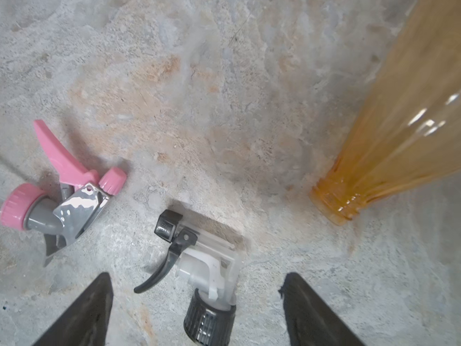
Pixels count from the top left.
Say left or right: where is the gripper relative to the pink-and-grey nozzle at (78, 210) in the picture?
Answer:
right
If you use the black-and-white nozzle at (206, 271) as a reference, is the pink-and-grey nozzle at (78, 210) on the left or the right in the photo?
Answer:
left
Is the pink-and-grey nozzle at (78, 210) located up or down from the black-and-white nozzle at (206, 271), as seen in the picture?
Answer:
up
